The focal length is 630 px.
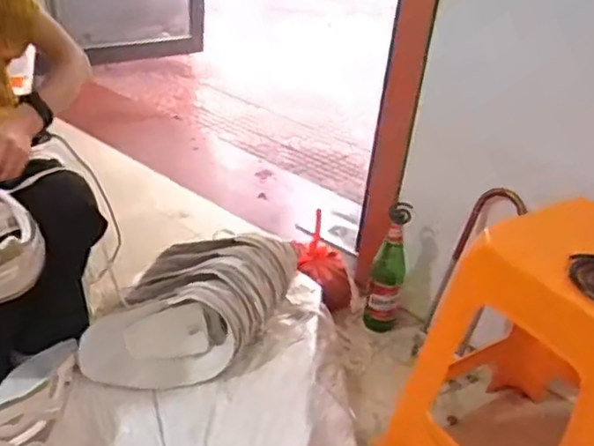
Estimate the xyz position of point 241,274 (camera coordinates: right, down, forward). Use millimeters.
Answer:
(-101, 93, 1139)

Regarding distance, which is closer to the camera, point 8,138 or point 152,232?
point 8,138

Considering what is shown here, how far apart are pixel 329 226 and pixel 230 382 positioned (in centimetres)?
83.1

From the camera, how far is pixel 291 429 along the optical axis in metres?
1.04

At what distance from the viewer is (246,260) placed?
45.53 inches

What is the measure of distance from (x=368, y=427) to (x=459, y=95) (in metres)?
1.25

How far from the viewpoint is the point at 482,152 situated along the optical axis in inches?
82.99

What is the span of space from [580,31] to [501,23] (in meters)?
0.29

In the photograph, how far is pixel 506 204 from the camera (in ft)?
4.10

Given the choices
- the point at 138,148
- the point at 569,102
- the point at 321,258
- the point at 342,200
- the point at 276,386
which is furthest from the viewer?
the point at 138,148

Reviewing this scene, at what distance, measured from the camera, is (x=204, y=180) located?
2.28 metres

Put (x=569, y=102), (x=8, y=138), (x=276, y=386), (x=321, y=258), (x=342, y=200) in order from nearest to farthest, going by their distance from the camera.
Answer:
(x=8, y=138) → (x=276, y=386) → (x=321, y=258) → (x=569, y=102) → (x=342, y=200)

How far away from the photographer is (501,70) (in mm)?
1886

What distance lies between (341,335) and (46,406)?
0.64 m

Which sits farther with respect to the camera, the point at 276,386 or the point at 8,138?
the point at 276,386

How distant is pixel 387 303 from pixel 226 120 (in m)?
1.49

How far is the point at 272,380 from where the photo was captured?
108.8cm

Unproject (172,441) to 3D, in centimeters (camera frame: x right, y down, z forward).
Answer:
(-20.6, 36.0, 103.8)

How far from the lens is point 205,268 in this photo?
1128mm

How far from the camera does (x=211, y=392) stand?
42.80 inches

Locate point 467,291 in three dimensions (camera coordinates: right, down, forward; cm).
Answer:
(23.7, 9.5, 87.4)

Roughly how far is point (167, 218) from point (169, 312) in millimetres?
555

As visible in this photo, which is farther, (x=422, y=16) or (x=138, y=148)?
(x=138, y=148)
